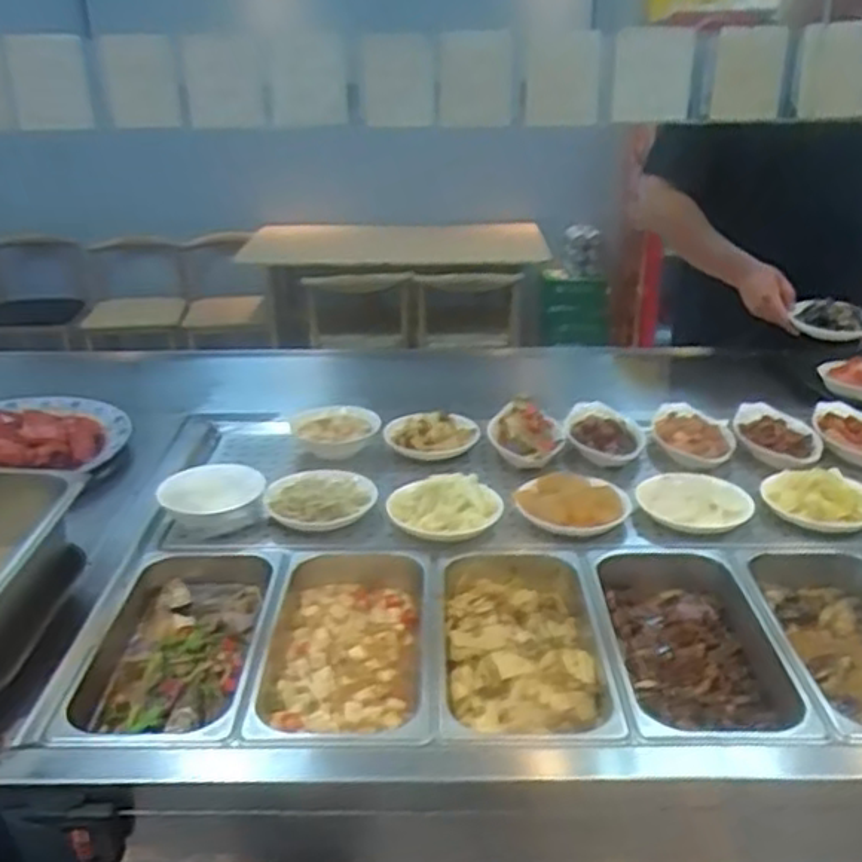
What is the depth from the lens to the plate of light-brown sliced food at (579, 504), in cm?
115.9
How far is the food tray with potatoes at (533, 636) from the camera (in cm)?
95.2
